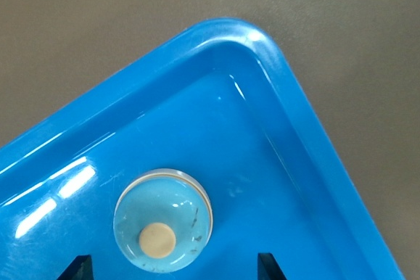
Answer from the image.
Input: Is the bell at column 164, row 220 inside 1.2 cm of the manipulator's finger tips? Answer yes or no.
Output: No
